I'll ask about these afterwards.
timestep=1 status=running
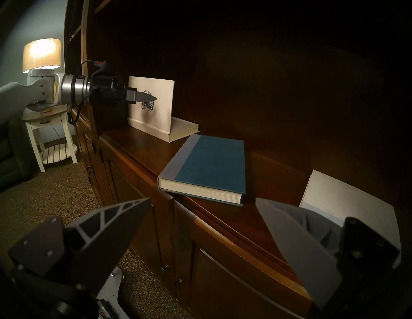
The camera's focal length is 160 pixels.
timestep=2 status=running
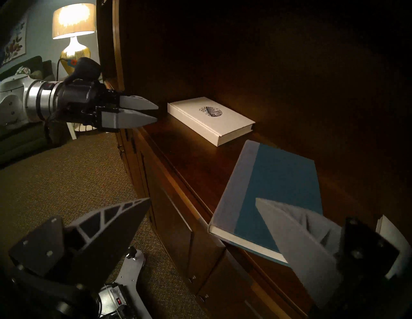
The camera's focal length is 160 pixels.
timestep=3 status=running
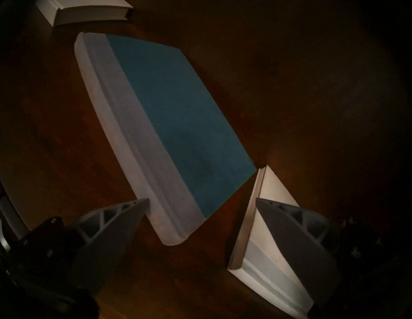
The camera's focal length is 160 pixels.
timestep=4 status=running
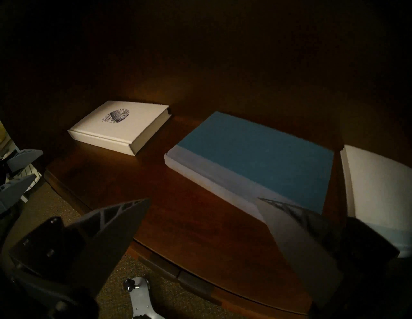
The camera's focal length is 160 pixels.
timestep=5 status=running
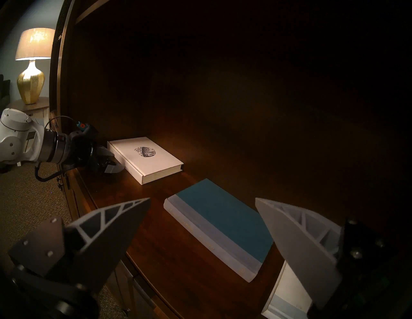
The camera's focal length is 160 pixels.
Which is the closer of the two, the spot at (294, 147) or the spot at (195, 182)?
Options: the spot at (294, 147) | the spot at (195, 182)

the spot at (294, 147)

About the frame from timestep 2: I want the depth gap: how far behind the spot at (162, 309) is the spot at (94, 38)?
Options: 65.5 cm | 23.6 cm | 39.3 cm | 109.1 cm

65.5 cm

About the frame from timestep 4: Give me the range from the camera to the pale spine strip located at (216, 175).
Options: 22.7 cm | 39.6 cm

22.7 cm

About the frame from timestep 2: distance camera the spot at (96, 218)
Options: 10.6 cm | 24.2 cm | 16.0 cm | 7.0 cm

7.0 cm

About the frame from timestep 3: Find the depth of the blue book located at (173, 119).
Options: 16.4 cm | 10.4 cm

16.4 cm

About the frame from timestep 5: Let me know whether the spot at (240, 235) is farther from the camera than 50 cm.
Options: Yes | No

No

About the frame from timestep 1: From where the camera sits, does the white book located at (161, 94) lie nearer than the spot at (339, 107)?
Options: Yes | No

No

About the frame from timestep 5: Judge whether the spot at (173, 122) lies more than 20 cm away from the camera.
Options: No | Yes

Yes

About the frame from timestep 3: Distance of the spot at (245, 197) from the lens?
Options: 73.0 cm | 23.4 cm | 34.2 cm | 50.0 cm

23.4 cm

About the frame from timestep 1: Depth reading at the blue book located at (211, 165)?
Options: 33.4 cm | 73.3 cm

33.4 cm

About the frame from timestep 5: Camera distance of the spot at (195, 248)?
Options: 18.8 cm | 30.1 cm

30.1 cm

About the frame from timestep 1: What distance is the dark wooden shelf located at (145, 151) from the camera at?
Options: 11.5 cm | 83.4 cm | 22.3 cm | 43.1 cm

43.1 cm

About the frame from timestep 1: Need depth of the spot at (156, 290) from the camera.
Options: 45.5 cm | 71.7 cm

71.7 cm

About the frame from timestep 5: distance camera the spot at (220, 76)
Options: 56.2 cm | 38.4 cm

38.4 cm

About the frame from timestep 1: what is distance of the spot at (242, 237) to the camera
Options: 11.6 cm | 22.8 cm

22.8 cm

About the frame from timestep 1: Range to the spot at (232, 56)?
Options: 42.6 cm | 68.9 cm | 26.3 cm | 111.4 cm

42.6 cm

